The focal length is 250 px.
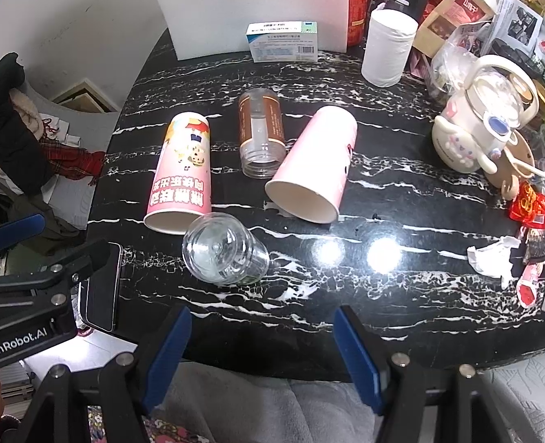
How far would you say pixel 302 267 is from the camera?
31.5 centimetres

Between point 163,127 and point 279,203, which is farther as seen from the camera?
point 163,127

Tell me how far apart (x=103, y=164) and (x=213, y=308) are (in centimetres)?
36.2

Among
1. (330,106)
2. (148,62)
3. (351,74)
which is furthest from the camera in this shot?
(148,62)

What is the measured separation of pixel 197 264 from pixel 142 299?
0.209 metres

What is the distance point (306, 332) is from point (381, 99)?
0.385 metres

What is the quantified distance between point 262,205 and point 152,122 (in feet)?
0.934

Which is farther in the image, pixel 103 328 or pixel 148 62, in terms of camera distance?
pixel 148 62

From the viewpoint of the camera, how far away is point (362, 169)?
33.7cm

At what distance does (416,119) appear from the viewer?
0.347 metres

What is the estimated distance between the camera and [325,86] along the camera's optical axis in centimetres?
38.3

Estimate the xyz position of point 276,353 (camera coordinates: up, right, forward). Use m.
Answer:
(-0.169, 0.006, 0.291)

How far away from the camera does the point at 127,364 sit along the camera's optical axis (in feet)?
0.215

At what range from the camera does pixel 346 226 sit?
321 millimetres

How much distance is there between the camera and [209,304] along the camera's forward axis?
1.043ft

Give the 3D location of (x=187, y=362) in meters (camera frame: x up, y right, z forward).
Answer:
(-0.196, -0.118, 0.296)

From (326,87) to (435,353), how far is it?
0.448 m

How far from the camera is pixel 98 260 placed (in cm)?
12.6

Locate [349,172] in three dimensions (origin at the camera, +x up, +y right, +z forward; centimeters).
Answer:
(7.0, 10.9, 33.8)

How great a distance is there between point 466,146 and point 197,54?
52.5 cm

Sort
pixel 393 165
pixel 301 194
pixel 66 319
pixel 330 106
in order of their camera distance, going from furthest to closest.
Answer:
pixel 393 165 → pixel 330 106 → pixel 301 194 → pixel 66 319

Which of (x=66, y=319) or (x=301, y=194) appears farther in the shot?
(x=301, y=194)

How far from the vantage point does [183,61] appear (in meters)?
0.453
